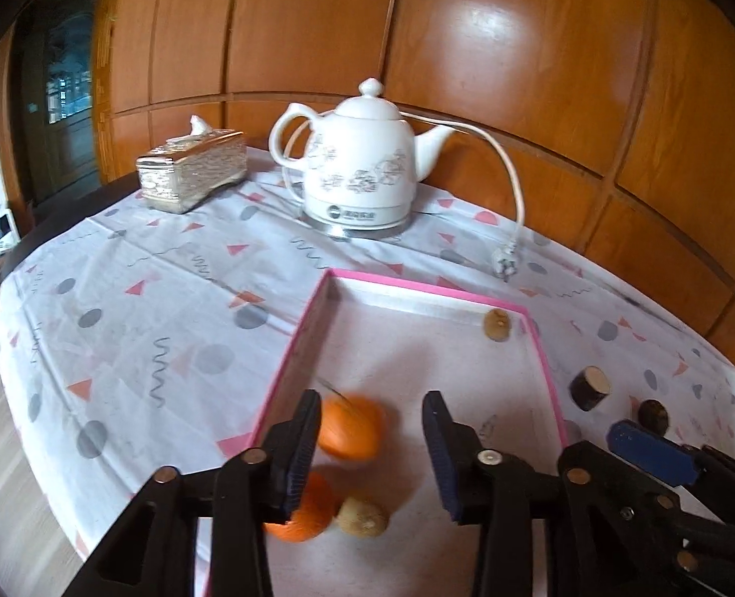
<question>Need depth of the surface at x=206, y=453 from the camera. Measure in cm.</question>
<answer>15.2 cm</answer>
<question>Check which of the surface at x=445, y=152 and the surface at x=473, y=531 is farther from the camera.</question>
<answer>the surface at x=445, y=152</answer>
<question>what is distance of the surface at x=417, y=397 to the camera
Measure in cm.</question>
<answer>20.4 cm</answer>
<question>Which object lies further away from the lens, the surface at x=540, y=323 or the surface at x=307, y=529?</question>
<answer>the surface at x=540, y=323</answer>
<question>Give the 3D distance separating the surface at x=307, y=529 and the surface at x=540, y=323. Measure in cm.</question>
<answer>27.8 cm</answer>
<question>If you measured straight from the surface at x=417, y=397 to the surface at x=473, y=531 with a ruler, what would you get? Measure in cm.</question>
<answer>10.1 cm</answer>
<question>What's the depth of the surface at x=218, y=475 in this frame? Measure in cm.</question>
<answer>6.5 cm</answer>
